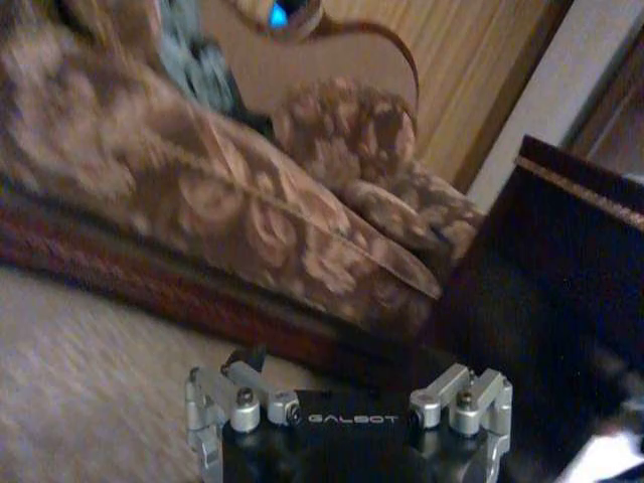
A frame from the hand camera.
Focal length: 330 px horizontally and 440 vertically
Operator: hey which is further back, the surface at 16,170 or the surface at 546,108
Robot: The surface at 546,108.
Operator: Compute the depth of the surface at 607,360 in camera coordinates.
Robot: 0.489 m.
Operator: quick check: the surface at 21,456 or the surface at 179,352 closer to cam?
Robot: The surface at 21,456.
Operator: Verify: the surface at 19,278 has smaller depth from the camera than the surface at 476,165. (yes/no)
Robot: Yes.
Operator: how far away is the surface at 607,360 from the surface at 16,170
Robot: 1.031 m.
